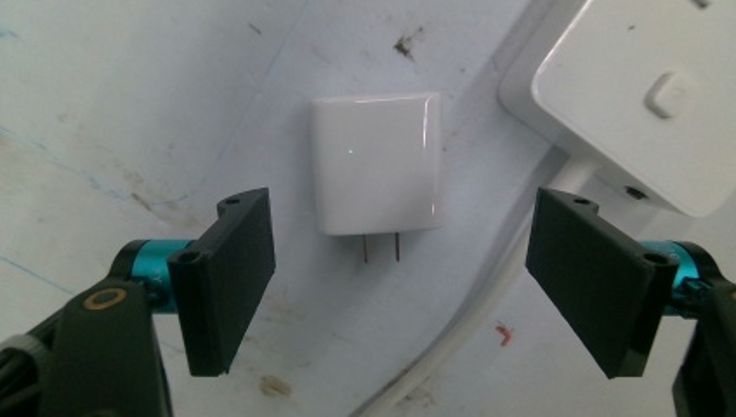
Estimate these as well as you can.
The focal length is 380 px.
Question: Find the button and give the pixel.
Answer: (669, 94)

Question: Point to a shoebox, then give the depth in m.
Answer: No shoebox visible.

Question: Find the small white plug adapter. Give the pixel, then the depth in m.
Answer: (377, 162), 0.14 m

